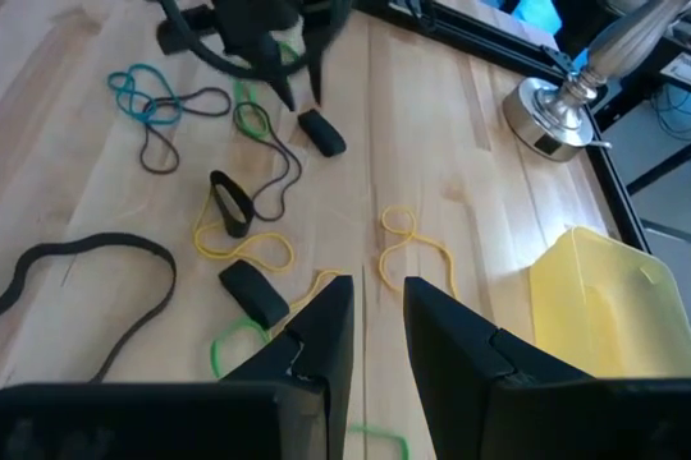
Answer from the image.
[request] Sideways bump of the black strip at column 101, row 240 with the gripper: leading edge is right or left, camera view?
[reply] left
[request] To keep clear of the black strip, should the operator jog the gripper to the right or left, as seen in the camera image?
[reply] right
